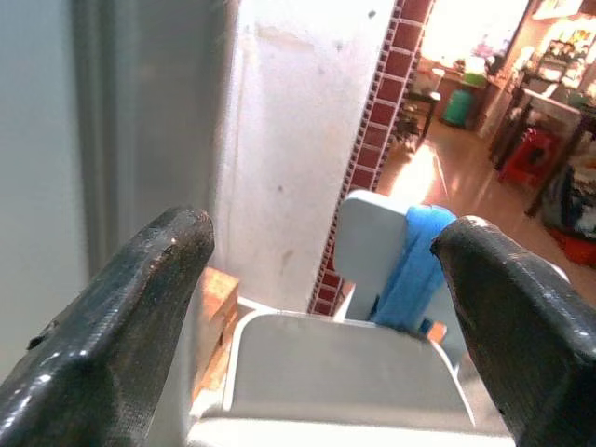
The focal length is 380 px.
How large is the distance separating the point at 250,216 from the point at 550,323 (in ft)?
3.20

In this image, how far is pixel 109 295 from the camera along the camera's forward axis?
62 millimetres

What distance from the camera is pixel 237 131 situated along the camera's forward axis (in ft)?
3.07

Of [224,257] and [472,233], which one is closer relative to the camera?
[472,233]

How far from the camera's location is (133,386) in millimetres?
64

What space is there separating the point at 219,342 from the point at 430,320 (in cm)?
61.1

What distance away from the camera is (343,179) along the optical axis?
0.92 metres

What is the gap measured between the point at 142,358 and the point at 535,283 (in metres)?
0.07

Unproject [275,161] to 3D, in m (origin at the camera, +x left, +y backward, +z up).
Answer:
(0.053, -0.945, 0.142)

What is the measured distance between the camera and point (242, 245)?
1.07m

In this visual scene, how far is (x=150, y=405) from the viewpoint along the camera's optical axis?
7.2cm

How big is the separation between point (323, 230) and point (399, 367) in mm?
435

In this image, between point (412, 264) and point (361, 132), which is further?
point (361, 132)

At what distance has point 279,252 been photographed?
105.4 cm

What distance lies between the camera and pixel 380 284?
0.71 meters

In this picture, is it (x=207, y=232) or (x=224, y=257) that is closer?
(x=207, y=232)

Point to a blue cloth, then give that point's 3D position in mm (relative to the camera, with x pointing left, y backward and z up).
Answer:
(414,265), at (-193, -613, -77)

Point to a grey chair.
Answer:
(372, 354)

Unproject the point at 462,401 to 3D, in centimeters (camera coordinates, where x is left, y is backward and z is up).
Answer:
(-26.4, -59.5, -29.2)
